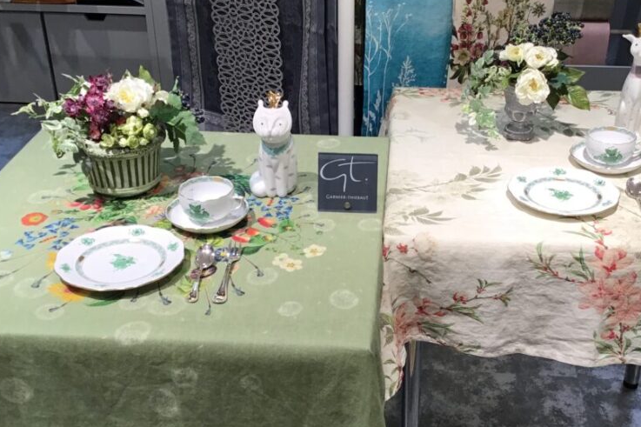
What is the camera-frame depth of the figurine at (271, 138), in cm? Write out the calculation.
Edges: (277, 92), (272, 197)
Real size across the view ≈ 17.4 cm
Apparent size = √((277 - 272)² + (197 - 92)²) = 105 px
Focal length ≈ 850 px
Distance = focal length × real size / apparent size = 850 × 17.4 / 105 = 140.9 cm
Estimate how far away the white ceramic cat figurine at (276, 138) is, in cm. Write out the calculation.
Edges: (277, 92), (272, 197)
Real size across the view ≈ 17.5 cm
Apparent size = √((277 - 272)² + (197 - 92)²) = 105 px
Distance = focal length × real size / apparent size = 850 × 17.5 / 105 = 141.7 cm
